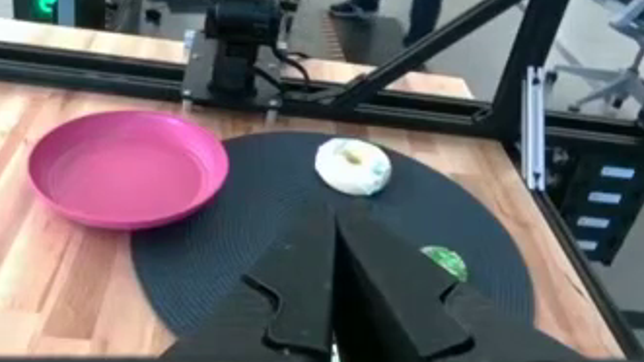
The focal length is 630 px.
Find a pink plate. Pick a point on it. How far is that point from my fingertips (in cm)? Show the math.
Where the fingertips would meet: pixel (339, 235), depth ≈ 11.0 cm
Pink plate: pixel (127, 166), depth ≈ 66.8 cm
Ahead = object depth - fingertip depth = 66.8 - 11.0 = 55.8 cm
Right of the fingertips ≈ -17.3 cm
Down from the fingertips ≈ 2.5 cm
Distance = √(ahead² + right² + down²) = √(55.8² + (-17.3)² + 2.5²) = 58.5 cm
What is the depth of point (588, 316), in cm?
57.9
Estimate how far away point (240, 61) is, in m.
0.79
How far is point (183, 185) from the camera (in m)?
0.65
